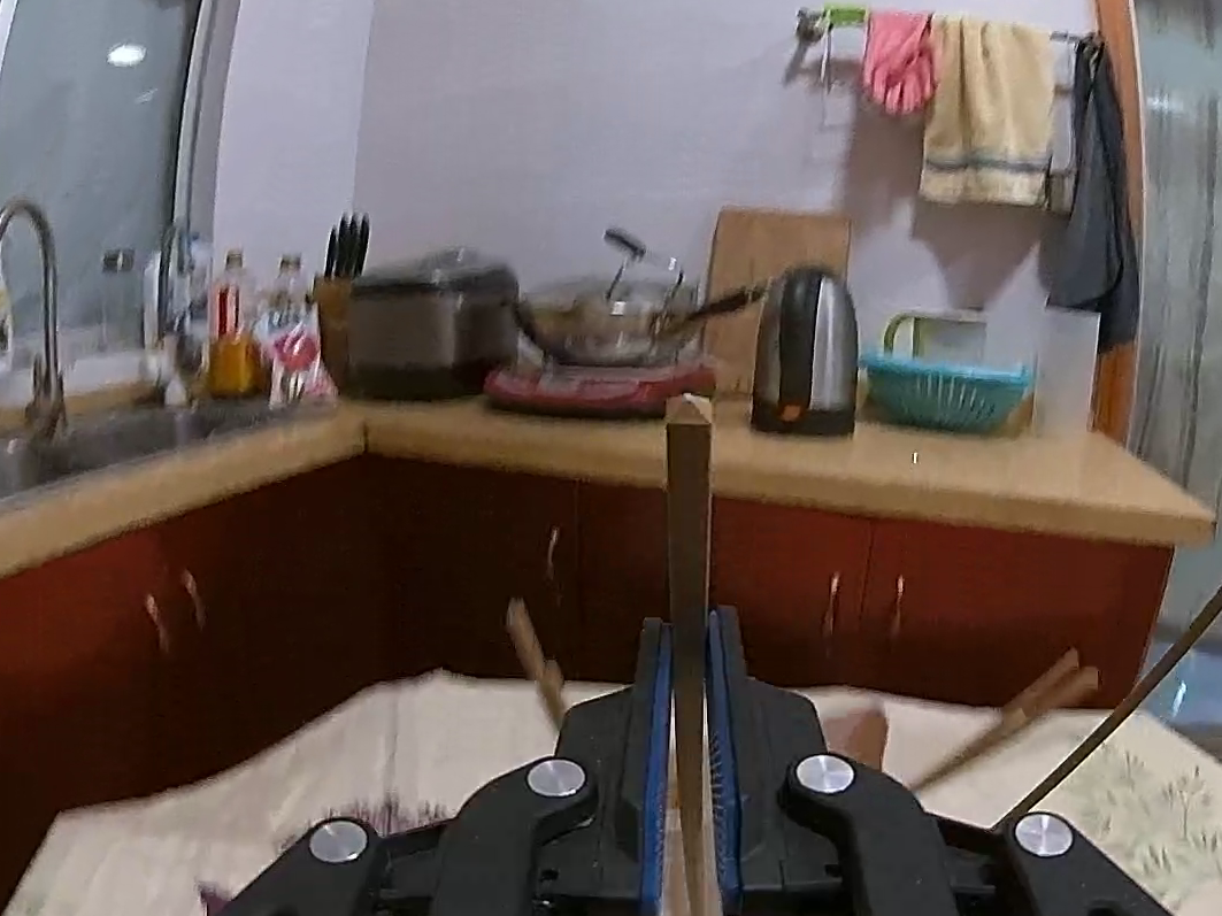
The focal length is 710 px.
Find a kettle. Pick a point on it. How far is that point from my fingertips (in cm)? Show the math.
Where the fingertips would meet: at (685, 644), depth ≈ 13.1 cm
Kettle: at (806, 369), depth ≈ 91.7 cm
Forward = object depth - fingertip depth = 91.7 - 13.1 = 78.6 cm
Right of the fingertips ≈ 15.8 cm
Down from the fingertips ≈ -15.5 cm
Straight-line distance = √(forward² + right² + down²) = √(78.6² + 15.8² + (-15.5)²) = 81.7 cm
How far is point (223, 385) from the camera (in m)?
1.08
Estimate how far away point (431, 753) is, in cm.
55.7
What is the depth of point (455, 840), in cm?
6.5
